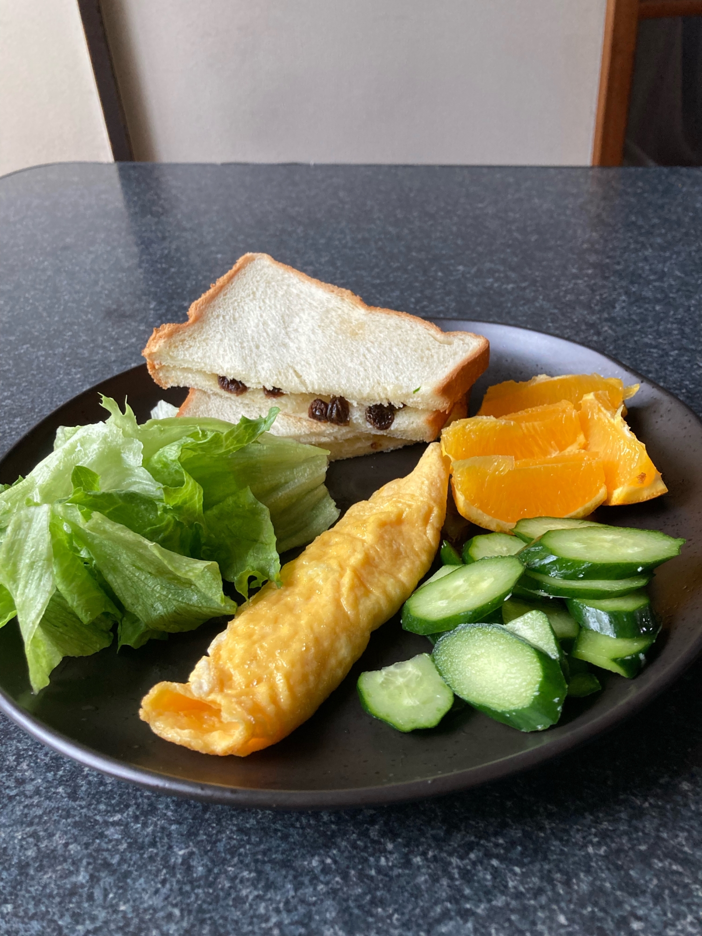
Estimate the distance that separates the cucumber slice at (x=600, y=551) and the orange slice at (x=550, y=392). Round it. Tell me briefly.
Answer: Approximately 11 centimetres.
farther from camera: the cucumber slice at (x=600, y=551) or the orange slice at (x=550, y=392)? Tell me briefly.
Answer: the orange slice
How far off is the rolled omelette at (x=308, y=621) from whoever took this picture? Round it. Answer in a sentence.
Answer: It's roughly 37 centimetres from the lens.
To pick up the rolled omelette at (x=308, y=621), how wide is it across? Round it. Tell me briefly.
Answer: Best guess: 4 centimetres.
